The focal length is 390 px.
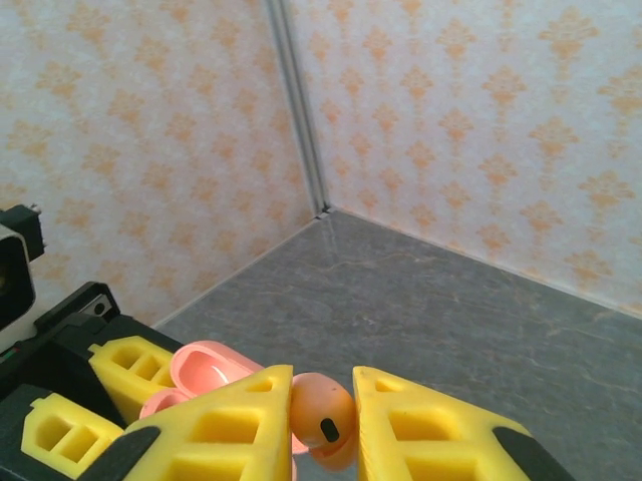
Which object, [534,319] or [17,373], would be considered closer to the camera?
[17,373]

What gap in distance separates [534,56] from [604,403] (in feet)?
1.378

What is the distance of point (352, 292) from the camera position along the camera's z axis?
67.2cm

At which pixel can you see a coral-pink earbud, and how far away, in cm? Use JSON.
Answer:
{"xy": [321, 406], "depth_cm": 8.5}

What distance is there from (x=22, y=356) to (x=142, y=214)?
58.4 centimetres

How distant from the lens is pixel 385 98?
68.9 centimetres

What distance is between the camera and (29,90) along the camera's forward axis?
21.26 inches

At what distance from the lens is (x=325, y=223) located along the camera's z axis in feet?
2.869

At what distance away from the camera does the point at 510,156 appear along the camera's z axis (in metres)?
0.573

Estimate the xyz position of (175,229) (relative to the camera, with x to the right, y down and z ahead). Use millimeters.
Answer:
(-287, -14, 748)

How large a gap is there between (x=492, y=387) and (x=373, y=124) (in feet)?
1.601

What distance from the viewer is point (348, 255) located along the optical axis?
76.0cm

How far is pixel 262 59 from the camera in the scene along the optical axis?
0.766m

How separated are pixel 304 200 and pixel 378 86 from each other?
0.351 meters

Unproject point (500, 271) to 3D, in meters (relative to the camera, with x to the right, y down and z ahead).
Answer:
(0.287, 0.056, 0.640)

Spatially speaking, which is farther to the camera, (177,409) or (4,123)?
(4,123)

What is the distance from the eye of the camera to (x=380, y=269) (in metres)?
0.707

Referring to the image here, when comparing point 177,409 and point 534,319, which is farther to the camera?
point 534,319
